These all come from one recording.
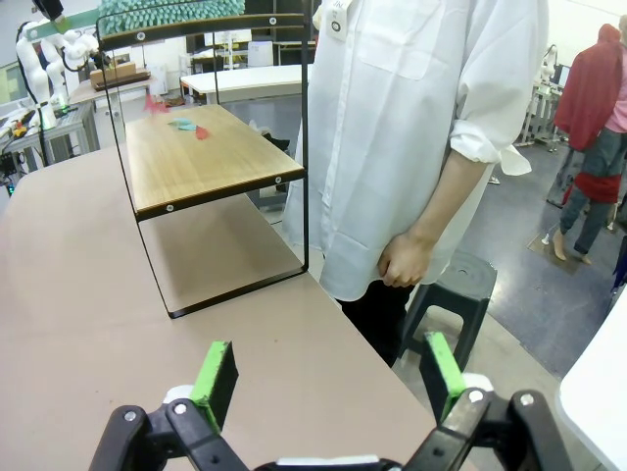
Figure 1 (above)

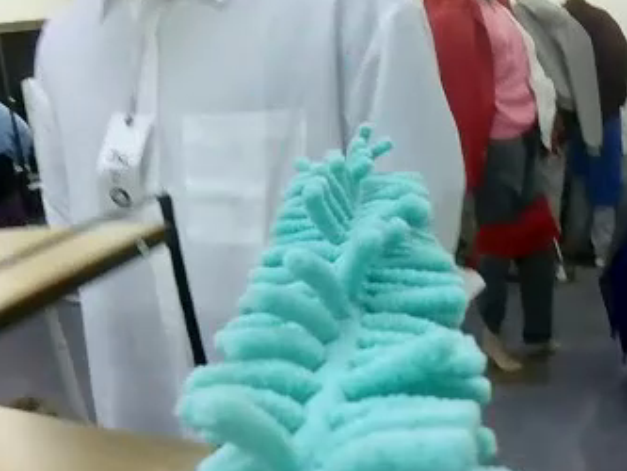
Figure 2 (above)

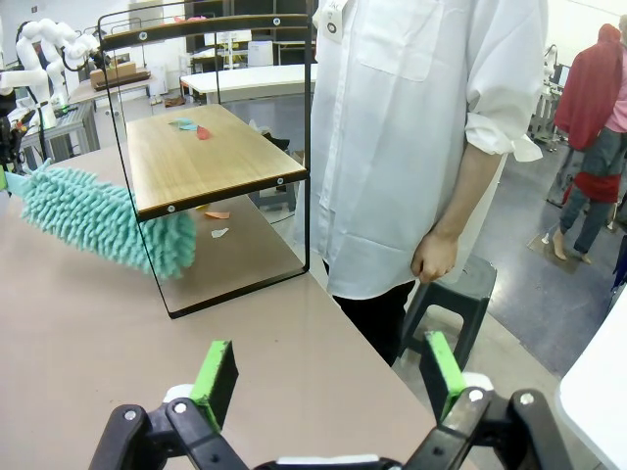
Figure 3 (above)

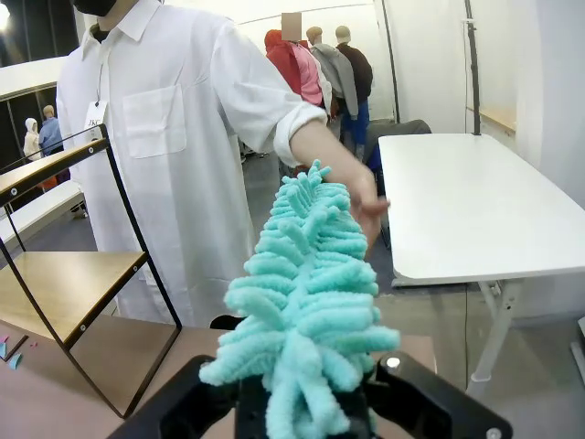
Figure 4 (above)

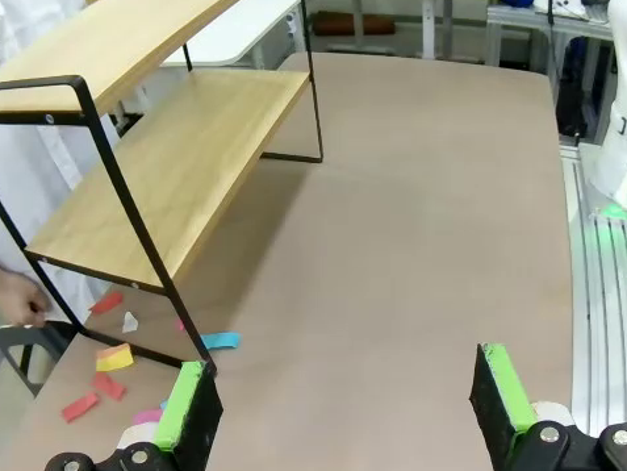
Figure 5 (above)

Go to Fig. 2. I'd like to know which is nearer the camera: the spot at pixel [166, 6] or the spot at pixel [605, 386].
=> the spot at pixel [166, 6]
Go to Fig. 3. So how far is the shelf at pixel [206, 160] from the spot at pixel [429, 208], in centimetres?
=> 36.8 centimeters
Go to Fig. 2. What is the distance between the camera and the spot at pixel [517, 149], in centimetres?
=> 229.3 centimeters
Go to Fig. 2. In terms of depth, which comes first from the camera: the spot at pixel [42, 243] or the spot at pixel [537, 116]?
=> the spot at pixel [42, 243]
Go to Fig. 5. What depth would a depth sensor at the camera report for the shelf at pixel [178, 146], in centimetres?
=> 55.6 centimeters
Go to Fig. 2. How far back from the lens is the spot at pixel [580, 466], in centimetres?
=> 188.4 centimeters
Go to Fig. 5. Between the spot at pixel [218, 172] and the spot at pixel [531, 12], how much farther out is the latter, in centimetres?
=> 105.3 centimeters
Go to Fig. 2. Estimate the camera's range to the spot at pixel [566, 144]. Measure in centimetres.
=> 316.1 centimeters
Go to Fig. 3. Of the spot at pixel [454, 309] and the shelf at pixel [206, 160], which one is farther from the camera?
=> the spot at pixel [454, 309]
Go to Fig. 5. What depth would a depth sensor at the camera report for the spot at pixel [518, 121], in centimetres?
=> 80.1 centimeters
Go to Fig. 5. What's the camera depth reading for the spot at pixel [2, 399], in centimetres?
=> 140.2 centimeters
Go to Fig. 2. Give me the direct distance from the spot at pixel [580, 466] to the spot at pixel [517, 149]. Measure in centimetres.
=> 108.9 centimeters
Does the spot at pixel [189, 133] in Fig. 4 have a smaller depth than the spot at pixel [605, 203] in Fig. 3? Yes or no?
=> yes
